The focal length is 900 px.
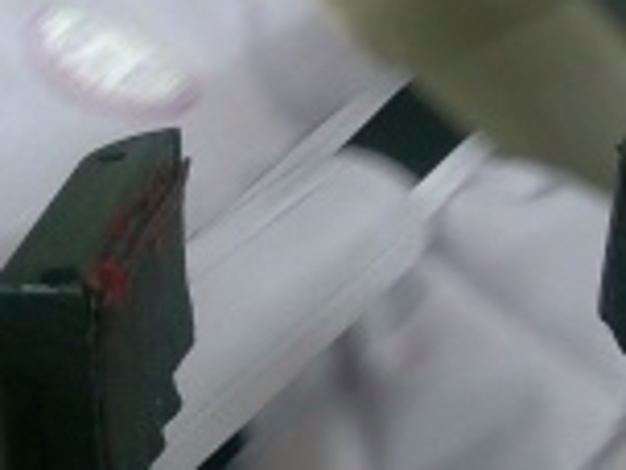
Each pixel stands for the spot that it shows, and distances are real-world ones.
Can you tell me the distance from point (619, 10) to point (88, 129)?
0.097 meters

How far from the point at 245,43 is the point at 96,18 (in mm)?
28

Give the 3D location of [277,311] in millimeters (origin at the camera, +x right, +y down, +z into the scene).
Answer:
(-5, 11, 130)

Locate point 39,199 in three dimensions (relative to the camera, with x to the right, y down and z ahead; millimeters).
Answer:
(-39, -5, 129)

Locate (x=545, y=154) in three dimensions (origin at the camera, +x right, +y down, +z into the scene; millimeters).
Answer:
(51, -18, 195)

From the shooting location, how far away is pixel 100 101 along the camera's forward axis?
0.469 ft

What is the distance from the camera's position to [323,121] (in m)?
0.164

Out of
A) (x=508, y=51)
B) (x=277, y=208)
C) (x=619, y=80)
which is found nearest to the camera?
(x=277, y=208)

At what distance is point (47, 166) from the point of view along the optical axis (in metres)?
0.133

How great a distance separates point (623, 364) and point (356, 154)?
56 mm

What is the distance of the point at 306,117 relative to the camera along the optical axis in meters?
0.164

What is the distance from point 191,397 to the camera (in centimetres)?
11.4

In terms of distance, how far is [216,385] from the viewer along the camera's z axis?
0.381ft

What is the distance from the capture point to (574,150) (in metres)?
0.188

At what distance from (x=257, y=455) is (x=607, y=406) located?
5.6 cm

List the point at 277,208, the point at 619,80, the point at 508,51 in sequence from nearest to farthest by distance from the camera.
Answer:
the point at 277,208, the point at 619,80, the point at 508,51

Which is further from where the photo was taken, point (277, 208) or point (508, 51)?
point (508, 51)

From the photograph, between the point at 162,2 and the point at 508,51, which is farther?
the point at 508,51

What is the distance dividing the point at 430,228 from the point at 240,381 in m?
0.053

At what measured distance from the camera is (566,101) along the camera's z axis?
0.600 feet

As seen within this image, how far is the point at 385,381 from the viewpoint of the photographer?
0.146m

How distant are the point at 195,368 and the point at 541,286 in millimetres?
66
